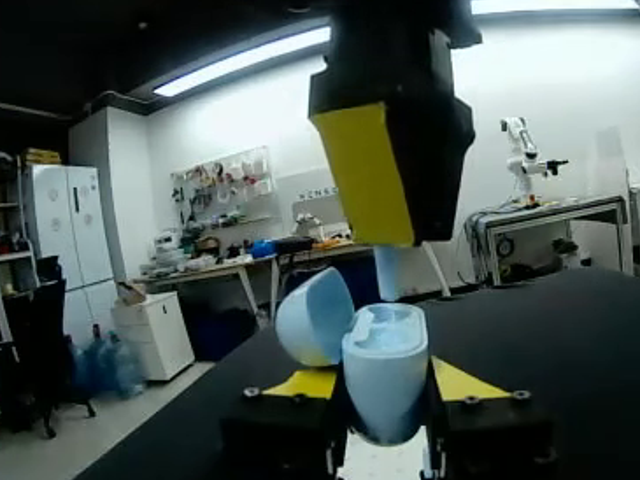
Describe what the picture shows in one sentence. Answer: A gripper holds a light blue, rounded container with its lid open above a black surface, while another black and yellow gripper reaches in from above in a workshop with benches, a tool board and a white robot arm.
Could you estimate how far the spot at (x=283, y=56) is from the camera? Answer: 3.24 m
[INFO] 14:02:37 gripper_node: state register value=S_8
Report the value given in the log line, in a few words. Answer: S_8
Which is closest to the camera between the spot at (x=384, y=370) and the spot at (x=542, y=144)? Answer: The spot at (x=384, y=370)
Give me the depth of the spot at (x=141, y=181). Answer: 3.67 m
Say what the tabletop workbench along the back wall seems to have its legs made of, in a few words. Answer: Wood or painted metal
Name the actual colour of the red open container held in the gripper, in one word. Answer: Blue
